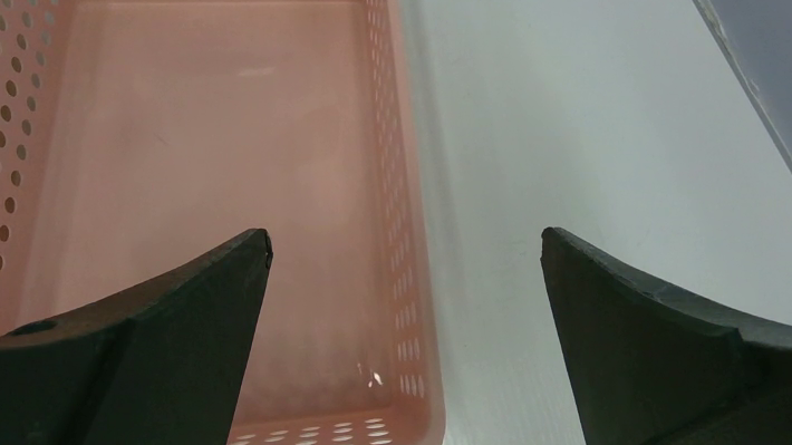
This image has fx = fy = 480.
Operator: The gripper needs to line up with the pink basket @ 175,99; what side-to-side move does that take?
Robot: To line the gripper up with the pink basket @ 175,99, it needs to move 6 in left.
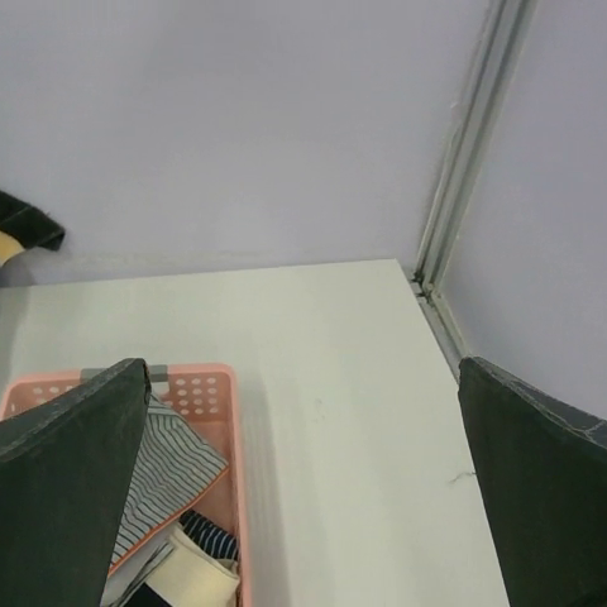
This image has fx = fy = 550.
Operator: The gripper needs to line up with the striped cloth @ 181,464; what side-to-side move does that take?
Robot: To line the gripper up with the striped cloth @ 181,464, it needs to move 4 in left.
